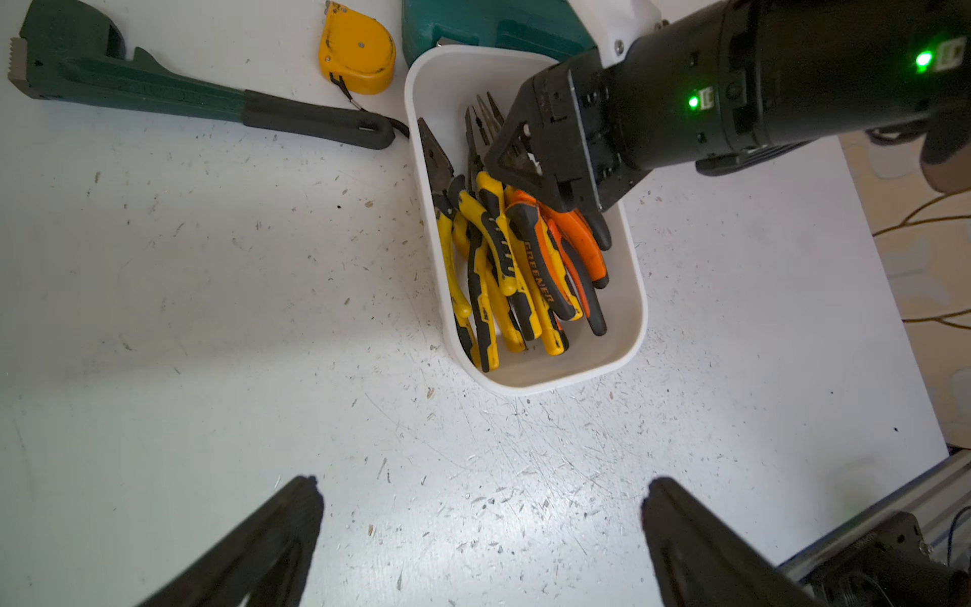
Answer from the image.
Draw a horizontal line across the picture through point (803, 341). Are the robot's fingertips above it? no
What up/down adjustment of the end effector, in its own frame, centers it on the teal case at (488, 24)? up 6.0 in
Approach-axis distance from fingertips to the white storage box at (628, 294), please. 7.3 in
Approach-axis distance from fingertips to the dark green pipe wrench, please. 8.0 in
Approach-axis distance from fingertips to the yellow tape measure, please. 10.6 in
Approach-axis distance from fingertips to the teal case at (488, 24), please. 11.3 in
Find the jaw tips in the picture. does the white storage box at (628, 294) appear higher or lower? higher
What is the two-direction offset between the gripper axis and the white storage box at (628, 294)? right 4.6 in, down 1.3 in
